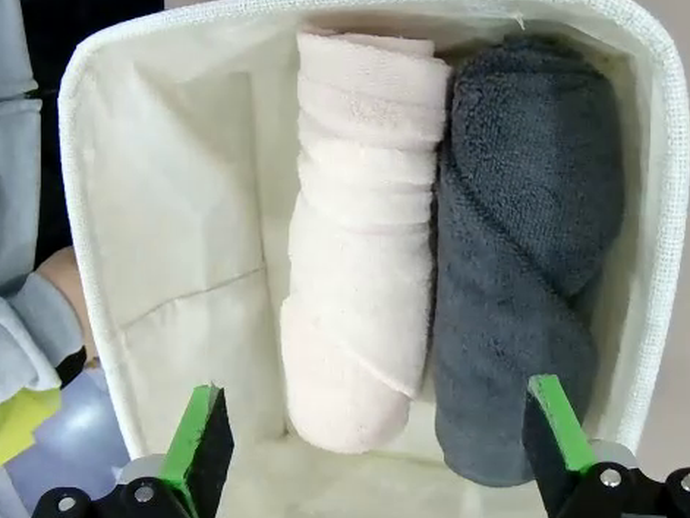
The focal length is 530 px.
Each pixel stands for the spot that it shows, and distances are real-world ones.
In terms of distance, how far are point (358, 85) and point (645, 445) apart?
0.898 ft

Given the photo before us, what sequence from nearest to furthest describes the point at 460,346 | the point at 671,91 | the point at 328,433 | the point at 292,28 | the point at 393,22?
the point at 671,91
the point at 393,22
the point at 292,28
the point at 460,346
the point at 328,433

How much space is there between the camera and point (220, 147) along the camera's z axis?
0.882ft

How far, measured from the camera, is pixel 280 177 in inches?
11.98

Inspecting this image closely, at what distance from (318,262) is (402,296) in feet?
0.134

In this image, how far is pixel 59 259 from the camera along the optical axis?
405mm

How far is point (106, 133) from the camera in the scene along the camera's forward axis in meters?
0.212

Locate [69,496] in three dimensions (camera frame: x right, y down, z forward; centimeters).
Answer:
(-5.9, 5.1, 9.6)

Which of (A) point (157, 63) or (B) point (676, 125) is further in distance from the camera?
(A) point (157, 63)

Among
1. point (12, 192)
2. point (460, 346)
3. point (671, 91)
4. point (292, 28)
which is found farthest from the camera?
point (12, 192)

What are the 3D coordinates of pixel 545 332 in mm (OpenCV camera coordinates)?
(79, 30, 199)

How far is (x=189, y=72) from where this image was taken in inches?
9.08

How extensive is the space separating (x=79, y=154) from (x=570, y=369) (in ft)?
0.716

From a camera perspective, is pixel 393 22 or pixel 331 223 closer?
pixel 393 22

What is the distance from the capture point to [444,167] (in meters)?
0.210

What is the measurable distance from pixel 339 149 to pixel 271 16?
0.068 m

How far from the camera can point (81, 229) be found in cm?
20.2

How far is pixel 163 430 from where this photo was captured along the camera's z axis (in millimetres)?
264

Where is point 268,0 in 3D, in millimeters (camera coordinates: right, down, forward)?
(-23, -76, 144)

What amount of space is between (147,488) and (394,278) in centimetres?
15.7

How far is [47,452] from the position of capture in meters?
2.392

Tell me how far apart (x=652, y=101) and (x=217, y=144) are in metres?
0.208

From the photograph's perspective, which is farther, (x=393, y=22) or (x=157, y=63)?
(x=157, y=63)
